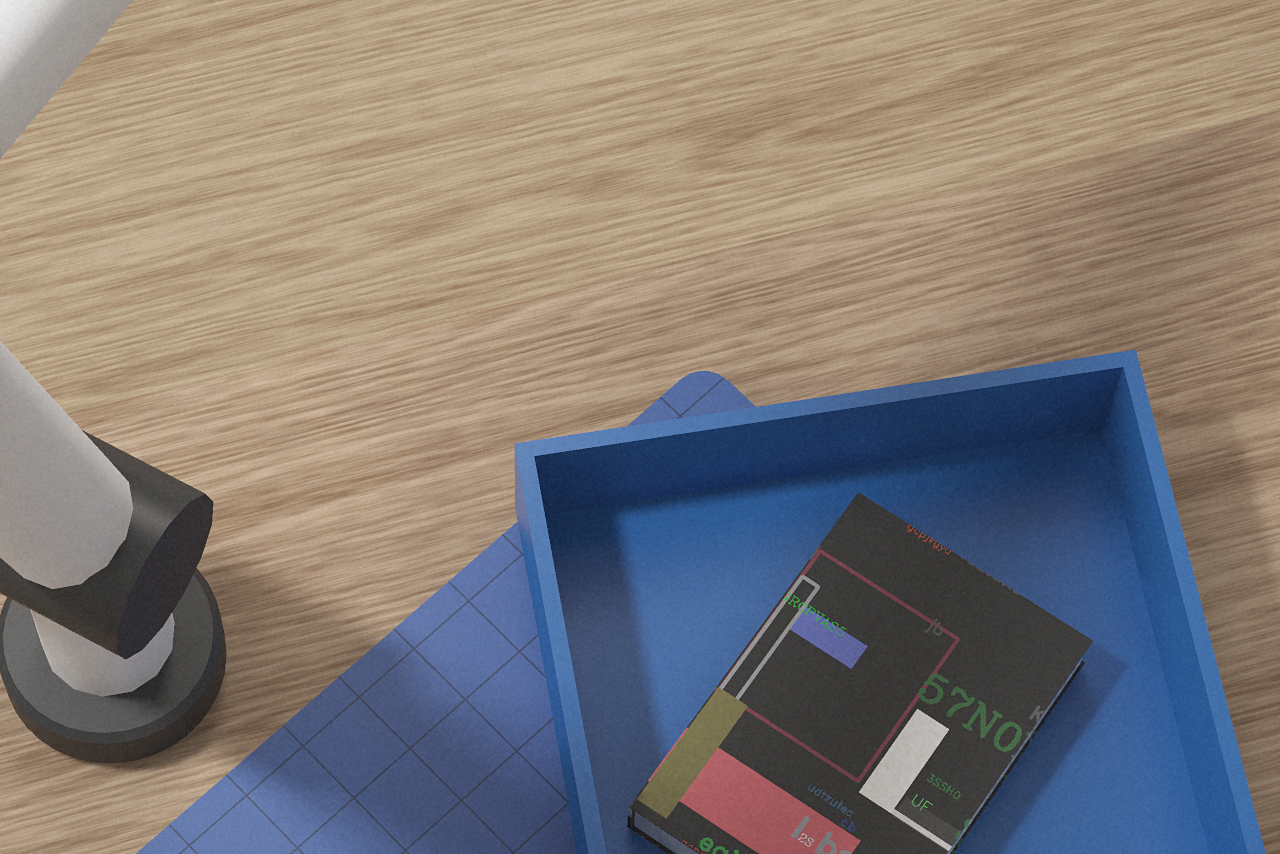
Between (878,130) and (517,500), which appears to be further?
(878,130)

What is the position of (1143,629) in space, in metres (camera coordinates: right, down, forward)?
(0.242, 0.097, 1.819)

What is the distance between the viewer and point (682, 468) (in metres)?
1.814

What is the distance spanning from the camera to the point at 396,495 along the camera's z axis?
6.044ft

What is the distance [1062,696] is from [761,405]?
209 mm

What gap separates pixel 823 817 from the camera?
174.5cm

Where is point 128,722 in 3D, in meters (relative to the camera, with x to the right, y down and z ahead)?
(-0.237, 0.137, 1.753)

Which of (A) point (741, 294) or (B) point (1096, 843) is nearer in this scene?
(B) point (1096, 843)

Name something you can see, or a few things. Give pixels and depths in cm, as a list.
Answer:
- book [864, 706]: 176.8 cm

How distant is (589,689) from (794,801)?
11.9cm

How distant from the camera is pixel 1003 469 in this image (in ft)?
6.078

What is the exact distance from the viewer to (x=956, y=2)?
113.80 inches

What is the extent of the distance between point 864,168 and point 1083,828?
3.674 ft

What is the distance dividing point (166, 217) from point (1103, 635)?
1.162 m

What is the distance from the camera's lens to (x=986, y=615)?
1.789m

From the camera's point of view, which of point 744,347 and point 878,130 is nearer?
point 744,347

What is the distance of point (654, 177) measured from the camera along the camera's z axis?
282.0 cm

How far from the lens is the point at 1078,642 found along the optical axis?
1784 mm
